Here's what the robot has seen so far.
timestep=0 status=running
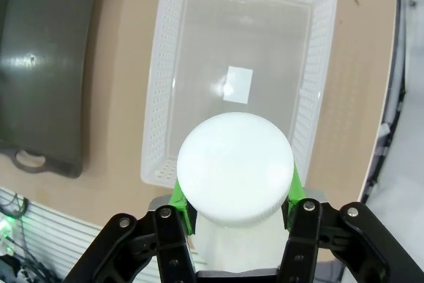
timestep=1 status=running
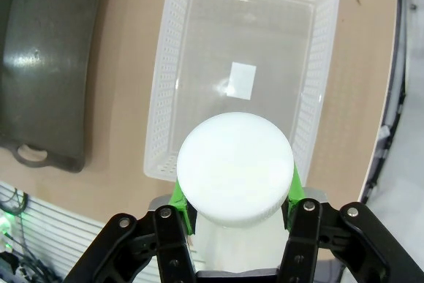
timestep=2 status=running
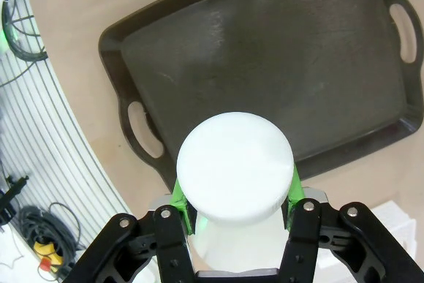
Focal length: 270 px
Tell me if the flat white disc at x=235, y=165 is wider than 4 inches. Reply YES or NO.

NO

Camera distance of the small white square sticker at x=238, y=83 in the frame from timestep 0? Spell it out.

Fifteen inches

